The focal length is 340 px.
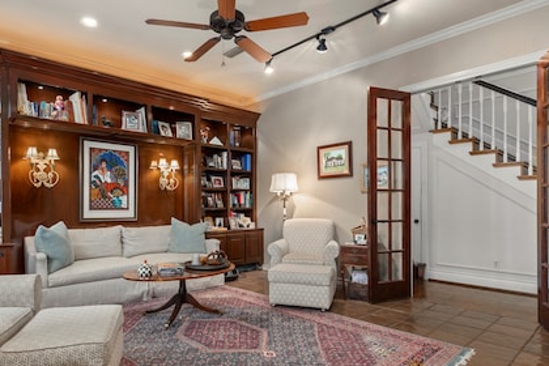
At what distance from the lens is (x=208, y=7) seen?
3.35 meters

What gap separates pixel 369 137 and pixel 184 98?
2.64m

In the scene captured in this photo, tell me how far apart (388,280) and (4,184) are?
14.2 feet

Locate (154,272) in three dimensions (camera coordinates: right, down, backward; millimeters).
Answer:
(-1089, 813, -2954)

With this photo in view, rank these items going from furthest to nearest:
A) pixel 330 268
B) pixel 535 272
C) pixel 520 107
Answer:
pixel 520 107
pixel 535 272
pixel 330 268

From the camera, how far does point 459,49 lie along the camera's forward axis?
13.2 feet

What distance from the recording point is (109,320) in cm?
185

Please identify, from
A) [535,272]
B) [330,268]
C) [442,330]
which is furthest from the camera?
[535,272]

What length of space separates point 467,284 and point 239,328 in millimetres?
3430

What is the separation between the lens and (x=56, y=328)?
1703mm

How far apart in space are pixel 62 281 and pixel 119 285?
0.60 m

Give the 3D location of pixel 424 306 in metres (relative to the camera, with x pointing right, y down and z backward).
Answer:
(1.54, 1.31, -3.76)

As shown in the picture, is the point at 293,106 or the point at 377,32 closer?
the point at 377,32

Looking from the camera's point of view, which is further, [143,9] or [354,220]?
[354,220]

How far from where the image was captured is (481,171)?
193 inches

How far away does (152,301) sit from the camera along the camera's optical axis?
370 centimetres

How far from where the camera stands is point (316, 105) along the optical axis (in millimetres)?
5228

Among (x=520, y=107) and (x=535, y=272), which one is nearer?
(x=535, y=272)

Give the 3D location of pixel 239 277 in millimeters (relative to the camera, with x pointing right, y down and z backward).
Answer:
(-537, 1418, -5008)

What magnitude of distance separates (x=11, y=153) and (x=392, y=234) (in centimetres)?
452

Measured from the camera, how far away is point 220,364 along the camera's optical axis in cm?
222

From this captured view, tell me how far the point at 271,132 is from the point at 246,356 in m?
4.04

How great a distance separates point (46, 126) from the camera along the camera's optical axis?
3.78 meters
